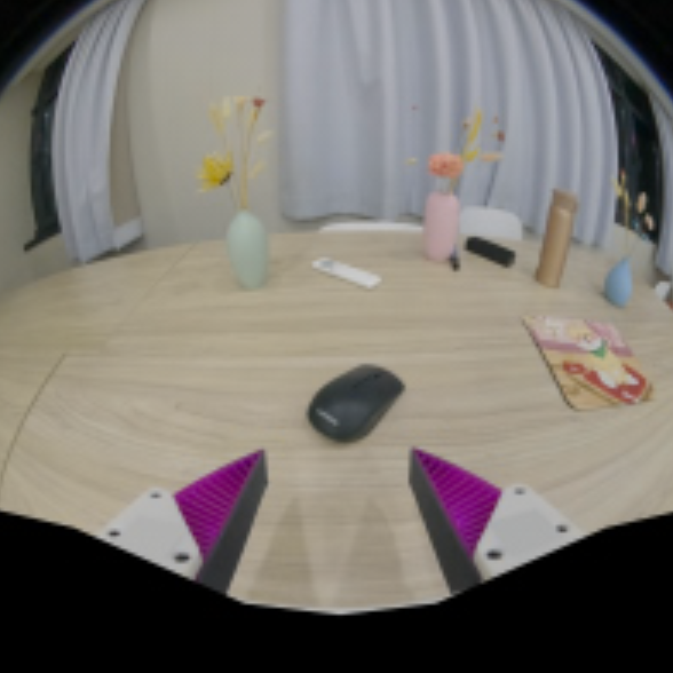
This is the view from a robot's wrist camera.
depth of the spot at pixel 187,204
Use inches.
41.1 in.

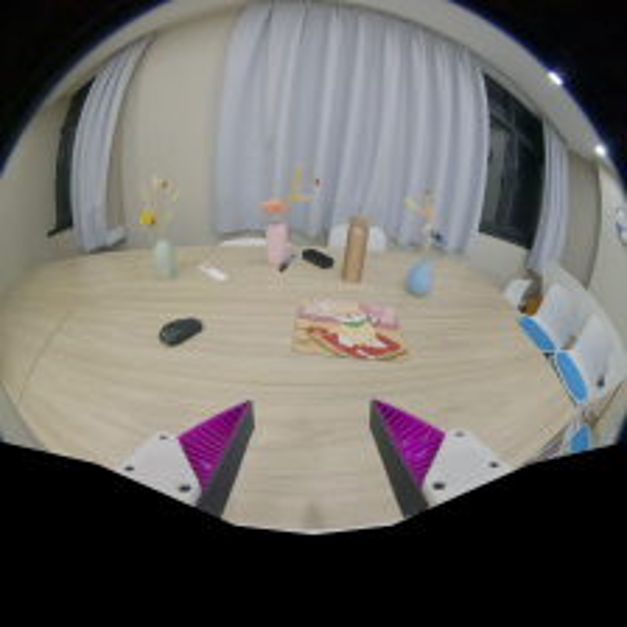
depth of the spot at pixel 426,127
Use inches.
38.6 in.

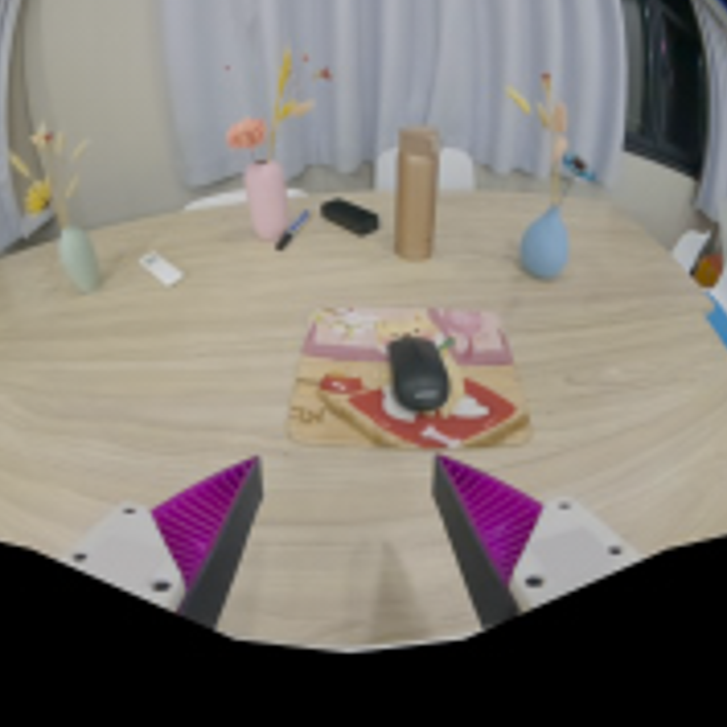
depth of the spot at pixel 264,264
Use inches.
22.1 in.

